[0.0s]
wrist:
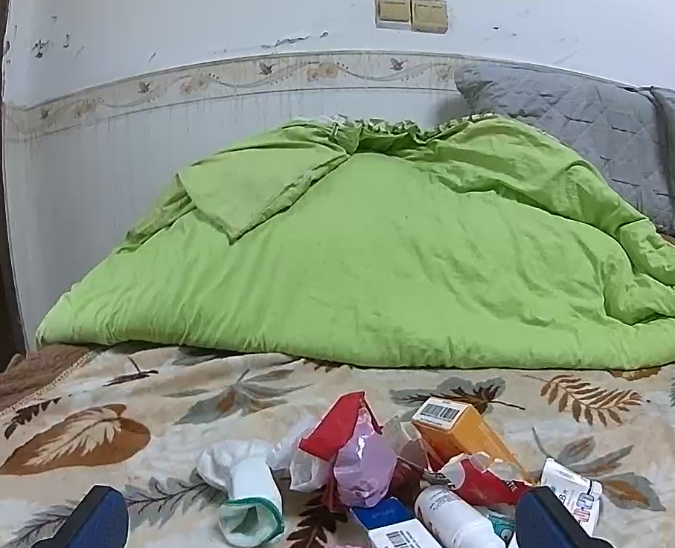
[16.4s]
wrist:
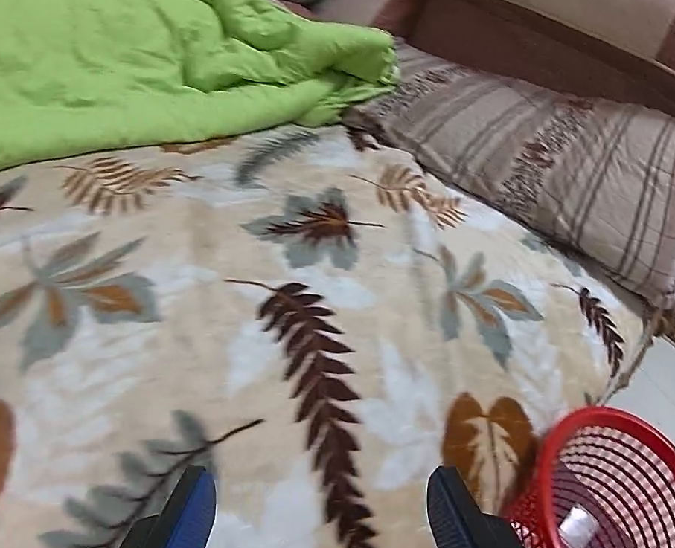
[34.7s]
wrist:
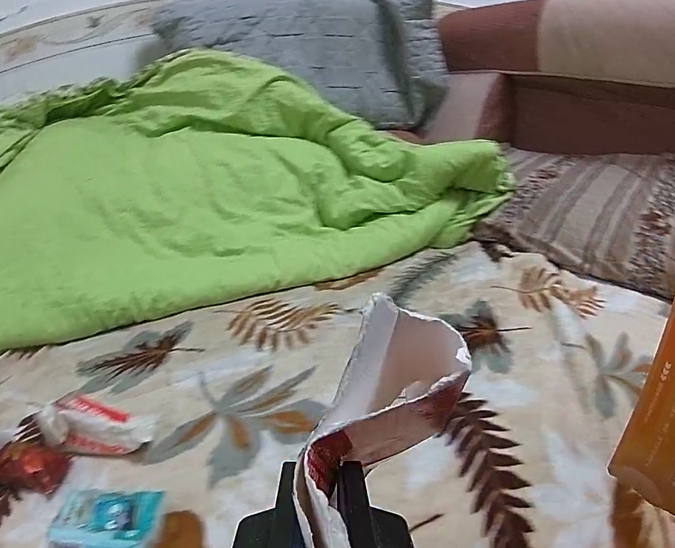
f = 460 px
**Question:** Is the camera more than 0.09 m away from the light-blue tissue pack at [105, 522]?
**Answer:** yes

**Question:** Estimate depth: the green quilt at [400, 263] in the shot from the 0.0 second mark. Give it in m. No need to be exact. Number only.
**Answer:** 0.70

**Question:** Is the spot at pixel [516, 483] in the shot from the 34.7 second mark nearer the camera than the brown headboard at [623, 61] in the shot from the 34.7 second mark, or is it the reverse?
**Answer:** spot at pixel [516, 483] in the shot from the 34.7 second mark

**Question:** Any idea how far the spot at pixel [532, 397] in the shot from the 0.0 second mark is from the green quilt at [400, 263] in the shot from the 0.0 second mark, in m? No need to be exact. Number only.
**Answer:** 0.29

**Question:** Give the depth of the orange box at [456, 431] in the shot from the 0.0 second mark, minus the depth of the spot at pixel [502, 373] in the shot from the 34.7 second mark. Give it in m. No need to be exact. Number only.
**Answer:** -0.13

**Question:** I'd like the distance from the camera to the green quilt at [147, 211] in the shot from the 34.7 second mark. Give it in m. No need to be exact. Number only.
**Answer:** 0.66

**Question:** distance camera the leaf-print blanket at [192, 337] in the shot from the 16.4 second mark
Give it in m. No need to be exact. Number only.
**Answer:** 0.30

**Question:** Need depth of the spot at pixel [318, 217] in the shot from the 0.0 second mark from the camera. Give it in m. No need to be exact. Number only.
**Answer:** 0.73

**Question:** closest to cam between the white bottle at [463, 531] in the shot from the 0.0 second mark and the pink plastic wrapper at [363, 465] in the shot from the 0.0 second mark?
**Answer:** white bottle

